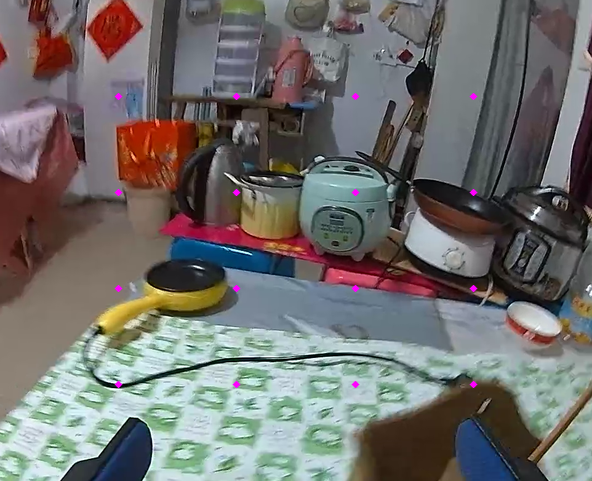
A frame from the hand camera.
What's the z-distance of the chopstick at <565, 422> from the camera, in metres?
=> The camera is separated from the chopstick at <565, 422> by 0.20 metres.
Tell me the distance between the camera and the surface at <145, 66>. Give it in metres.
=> From the viewpoint of this photo, the surface at <145, 66> is 1.96 metres away.
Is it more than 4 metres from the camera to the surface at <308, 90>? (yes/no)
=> no
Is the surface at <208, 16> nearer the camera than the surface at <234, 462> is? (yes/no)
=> no
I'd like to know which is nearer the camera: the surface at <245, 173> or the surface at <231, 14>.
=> In this photo, of the surface at <245, 173> and the surface at <231, 14>, the one closer to the camera is the surface at <245, 173>.
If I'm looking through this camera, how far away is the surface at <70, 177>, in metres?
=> From the lens, the surface at <70, 177> is about 1.66 metres away.
